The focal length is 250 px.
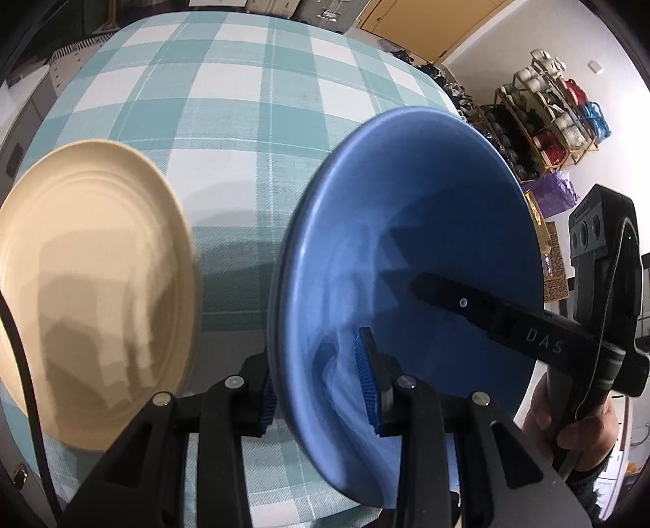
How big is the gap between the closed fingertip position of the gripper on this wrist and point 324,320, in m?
0.009

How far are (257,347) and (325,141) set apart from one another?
7.94 inches

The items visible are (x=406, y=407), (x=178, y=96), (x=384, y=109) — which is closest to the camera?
(x=406, y=407)

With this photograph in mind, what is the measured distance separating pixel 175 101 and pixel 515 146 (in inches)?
70.16

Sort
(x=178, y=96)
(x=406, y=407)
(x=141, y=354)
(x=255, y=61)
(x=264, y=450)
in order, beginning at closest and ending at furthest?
(x=406, y=407)
(x=141, y=354)
(x=264, y=450)
(x=178, y=96)
(x=255, y=61)

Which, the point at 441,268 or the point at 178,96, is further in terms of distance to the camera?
the point at 178,96

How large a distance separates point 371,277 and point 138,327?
15.2cm

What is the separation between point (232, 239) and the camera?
6.78 inches

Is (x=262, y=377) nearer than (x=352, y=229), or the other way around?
(x=262, y=377)

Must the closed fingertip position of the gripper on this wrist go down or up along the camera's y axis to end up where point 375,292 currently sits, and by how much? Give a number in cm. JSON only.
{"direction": "up", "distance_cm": 2.1}

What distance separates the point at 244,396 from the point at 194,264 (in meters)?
0.08

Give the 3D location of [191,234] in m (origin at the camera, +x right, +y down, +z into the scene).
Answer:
(-0.072, -0.019, 0.122)

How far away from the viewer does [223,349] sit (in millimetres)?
153

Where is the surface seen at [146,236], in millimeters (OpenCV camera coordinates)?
(-111, -21, 128)

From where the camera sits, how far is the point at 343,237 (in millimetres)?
126

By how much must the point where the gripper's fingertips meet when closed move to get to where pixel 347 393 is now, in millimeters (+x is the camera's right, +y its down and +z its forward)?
(13, 30, -11)

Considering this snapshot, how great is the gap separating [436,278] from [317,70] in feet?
1.00

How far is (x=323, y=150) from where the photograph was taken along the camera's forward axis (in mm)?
224

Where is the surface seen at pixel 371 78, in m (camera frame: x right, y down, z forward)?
(0.076, -0.301, 0.302)

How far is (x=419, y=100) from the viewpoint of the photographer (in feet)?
1.13

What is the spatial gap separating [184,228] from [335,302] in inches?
3.67

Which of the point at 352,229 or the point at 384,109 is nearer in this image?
the point at 352,229

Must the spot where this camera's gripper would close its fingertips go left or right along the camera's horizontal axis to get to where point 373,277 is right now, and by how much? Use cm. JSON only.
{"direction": "right", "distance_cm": 3.1}

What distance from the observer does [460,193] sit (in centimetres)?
12.4

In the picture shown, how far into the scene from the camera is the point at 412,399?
0.07 m

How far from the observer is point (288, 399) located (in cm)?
5.5

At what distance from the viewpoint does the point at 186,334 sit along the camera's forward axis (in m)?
0.12
